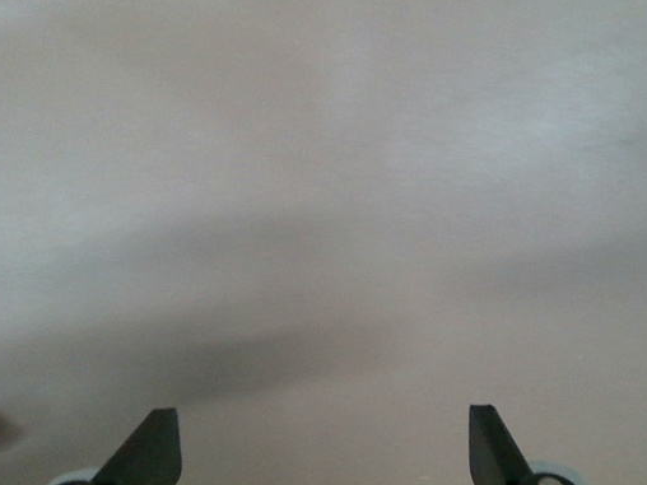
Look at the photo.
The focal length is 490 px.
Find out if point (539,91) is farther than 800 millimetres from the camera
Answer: Nope
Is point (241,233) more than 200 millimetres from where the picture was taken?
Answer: Yep
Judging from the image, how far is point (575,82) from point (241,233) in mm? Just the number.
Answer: 247
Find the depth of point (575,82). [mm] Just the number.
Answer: 315
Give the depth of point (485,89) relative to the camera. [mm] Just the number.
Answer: 320
